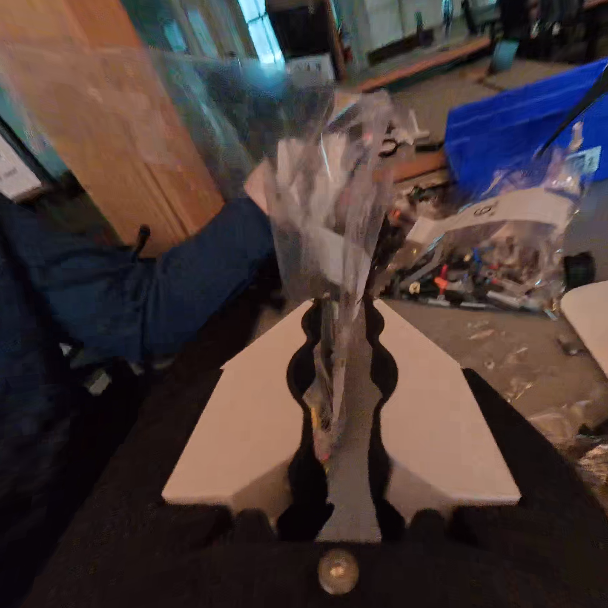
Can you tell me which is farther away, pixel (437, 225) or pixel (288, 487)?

Pixel (437, 225).

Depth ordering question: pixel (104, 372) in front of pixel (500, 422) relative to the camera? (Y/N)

N.

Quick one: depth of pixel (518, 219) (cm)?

Approx. 32.2 cm.

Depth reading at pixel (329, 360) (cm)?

Approx. 16.5 cm.

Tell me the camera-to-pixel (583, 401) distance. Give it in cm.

Approx. 20.9 cm.

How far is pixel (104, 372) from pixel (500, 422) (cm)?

Approx. 81.3 cm.

